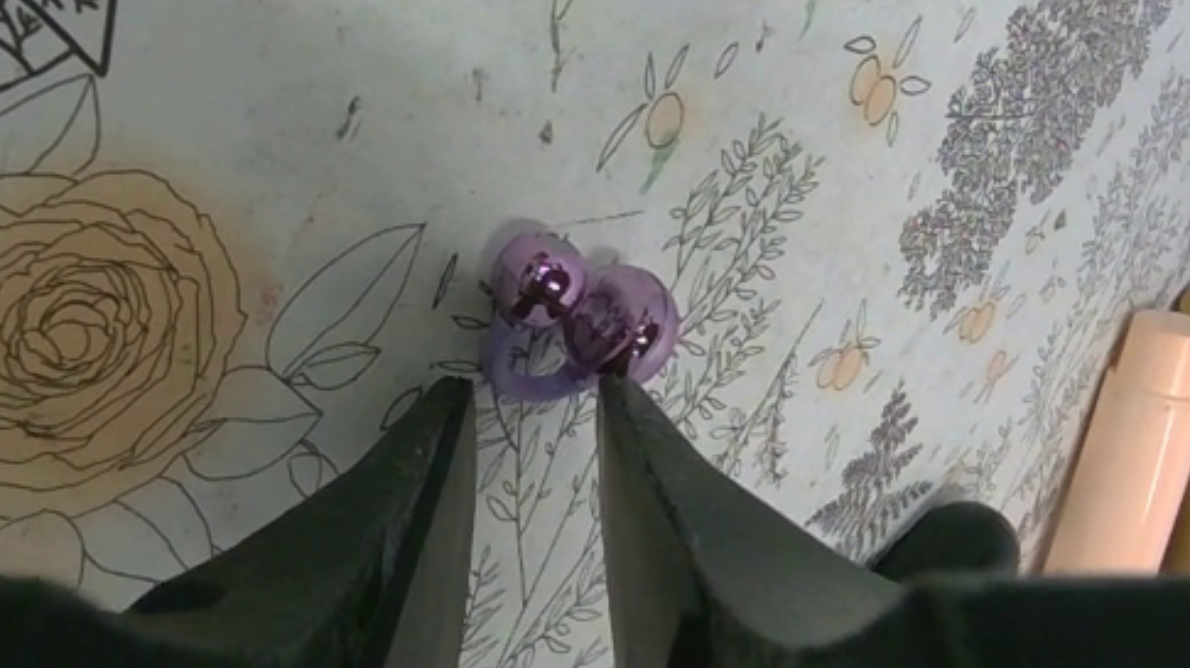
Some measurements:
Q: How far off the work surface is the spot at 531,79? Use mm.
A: approximately 0 millimetres
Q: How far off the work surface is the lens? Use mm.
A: approximately 103 millimetres
